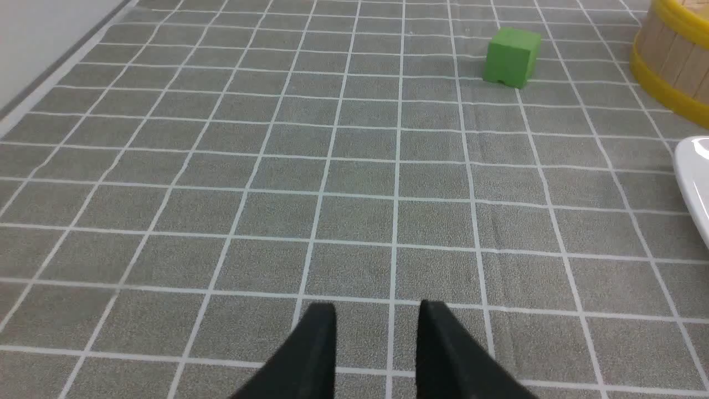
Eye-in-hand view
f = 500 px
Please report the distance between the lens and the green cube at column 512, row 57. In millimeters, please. 418
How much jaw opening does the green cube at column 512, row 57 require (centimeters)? 4.0
